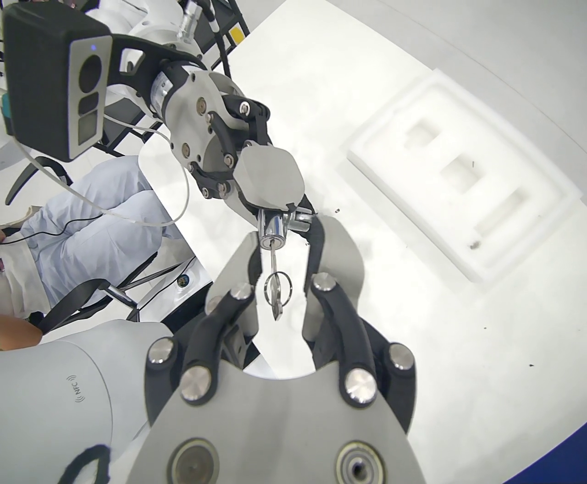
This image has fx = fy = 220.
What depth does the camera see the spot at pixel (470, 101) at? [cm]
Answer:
about 34.7 centimeters
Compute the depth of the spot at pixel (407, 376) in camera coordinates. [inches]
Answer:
about 2.5 inches
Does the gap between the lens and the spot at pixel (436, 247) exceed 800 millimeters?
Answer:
no
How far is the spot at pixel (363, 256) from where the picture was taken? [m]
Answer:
about 0.401 meters
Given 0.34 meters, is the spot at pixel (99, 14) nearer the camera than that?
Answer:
yes
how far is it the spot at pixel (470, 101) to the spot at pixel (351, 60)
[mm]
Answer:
about 246 millimeters
